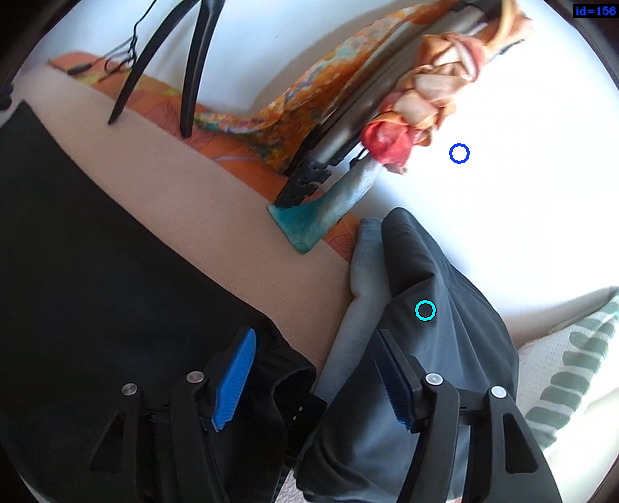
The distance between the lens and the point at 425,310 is 14.0 cm.
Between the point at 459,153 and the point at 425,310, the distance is 19.4 cm.
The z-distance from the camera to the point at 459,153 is 21.0 cm.
